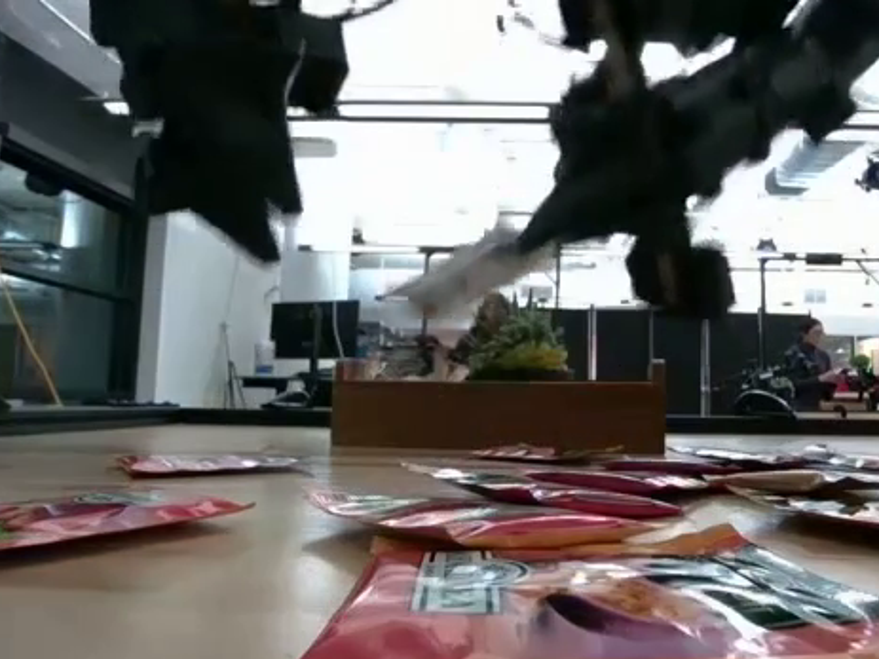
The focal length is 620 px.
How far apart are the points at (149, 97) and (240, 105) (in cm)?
6.9
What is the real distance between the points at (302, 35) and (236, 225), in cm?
10.6
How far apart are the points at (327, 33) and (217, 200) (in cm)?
10.8
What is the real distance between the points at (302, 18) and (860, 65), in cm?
31.7
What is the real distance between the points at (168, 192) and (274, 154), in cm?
8.3
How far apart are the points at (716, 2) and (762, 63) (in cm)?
4.4
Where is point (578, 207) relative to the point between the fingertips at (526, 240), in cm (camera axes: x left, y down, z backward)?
-2.4, -1.4, 0.6
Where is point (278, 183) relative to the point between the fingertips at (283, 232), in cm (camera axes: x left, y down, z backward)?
-0.6, -1.8, 2.3
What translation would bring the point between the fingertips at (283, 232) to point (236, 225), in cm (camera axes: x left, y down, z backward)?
2.9, -0.6, -1.3
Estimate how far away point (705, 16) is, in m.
0.336
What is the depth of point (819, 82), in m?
0.340
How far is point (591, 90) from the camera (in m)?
0.349
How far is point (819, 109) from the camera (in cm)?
36.0
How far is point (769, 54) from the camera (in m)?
0.324
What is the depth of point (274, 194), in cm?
27.4
